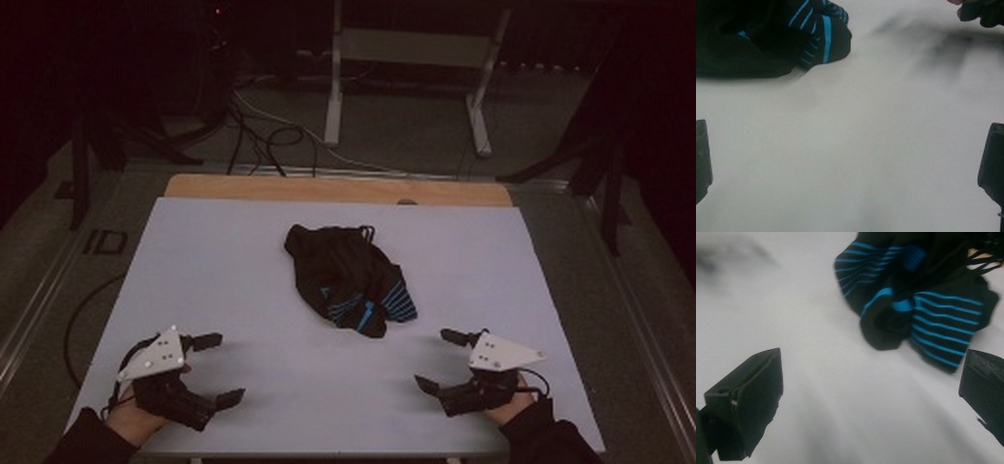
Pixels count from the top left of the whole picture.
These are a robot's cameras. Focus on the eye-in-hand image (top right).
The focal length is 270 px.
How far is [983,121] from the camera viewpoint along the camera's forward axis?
279 mm

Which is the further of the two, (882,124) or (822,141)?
(882,124)

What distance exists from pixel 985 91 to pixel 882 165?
0.603 ft

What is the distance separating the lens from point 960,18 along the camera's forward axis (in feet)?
0.999

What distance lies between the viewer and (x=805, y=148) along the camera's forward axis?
206 millimetres

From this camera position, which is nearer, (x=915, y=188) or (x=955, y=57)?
(x=915, y=188)

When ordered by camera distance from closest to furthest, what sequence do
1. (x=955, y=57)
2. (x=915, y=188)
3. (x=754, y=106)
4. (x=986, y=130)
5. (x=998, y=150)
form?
(x=998, y=150), (x=915, y=188), (x=754, y=106), (x=986, y=130), (x=955, y=57)

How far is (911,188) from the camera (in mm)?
199

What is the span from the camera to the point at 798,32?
27.1cm

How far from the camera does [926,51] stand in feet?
1.233

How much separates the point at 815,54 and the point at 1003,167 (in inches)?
9.31

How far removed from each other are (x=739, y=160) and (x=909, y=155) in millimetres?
130

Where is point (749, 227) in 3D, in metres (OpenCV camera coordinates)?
(-0.058, 0.065, 0.151)

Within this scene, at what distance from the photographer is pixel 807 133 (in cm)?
21.8

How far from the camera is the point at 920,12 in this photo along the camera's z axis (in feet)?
1.606

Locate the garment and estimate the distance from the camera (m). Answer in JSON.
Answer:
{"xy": [716, 27], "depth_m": 0.245}

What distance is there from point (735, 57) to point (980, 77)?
28.4 centimetres

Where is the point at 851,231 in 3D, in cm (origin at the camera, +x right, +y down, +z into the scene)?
(0.1, 7.0, 16.4)
